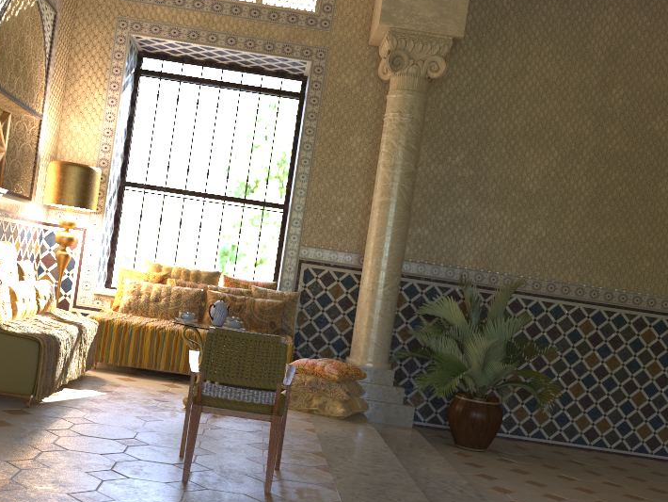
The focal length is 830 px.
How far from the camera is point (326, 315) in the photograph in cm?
1288

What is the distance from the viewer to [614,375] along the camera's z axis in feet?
43.6

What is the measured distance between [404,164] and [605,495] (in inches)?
203

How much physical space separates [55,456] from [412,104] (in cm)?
760

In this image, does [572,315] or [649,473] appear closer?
[649,473]

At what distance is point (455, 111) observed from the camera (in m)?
13.1

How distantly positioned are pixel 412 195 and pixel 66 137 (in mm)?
5315

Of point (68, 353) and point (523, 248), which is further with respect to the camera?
point (523, 248)

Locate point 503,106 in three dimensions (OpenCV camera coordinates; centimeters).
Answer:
(261, -222, 1320)

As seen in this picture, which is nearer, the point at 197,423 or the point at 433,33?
the point at 197,423

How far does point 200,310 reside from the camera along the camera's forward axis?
1209cm

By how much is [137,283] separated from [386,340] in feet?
12.1

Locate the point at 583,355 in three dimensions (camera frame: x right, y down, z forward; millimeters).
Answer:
(3890, 1639, 13250)

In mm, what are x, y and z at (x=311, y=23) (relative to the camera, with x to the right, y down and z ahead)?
(-348, -3486, 12957)

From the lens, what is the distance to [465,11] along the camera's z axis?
12.0m

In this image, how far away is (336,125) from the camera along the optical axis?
1297cm

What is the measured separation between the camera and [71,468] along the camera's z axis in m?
6.12

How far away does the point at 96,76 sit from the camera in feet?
41.4

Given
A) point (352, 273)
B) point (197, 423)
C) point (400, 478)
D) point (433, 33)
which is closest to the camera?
point (197, 423)

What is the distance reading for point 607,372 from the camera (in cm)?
1327

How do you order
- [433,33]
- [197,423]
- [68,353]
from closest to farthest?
[197,423], [68,353], [433,33]

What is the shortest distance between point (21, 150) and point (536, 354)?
25.7 ft

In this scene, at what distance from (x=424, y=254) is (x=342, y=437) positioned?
458 centimetres
